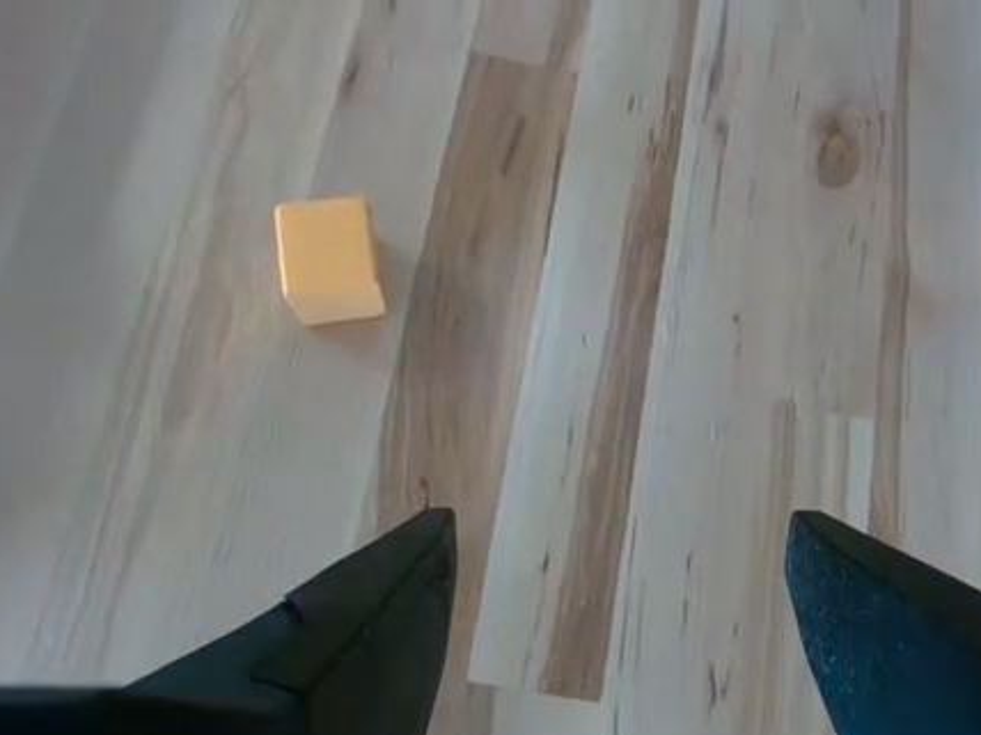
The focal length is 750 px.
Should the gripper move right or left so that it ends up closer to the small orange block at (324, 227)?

left

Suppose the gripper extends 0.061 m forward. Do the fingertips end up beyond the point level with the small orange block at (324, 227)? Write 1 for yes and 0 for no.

0

